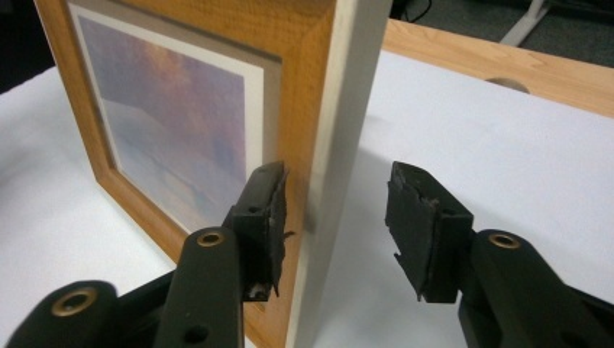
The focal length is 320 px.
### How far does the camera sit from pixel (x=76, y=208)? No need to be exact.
Approximately 29 cm.

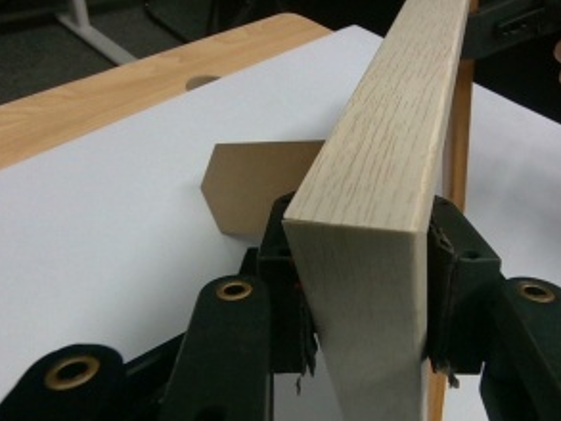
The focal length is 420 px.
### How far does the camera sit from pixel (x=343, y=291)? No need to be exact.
Approximately 7 cm.

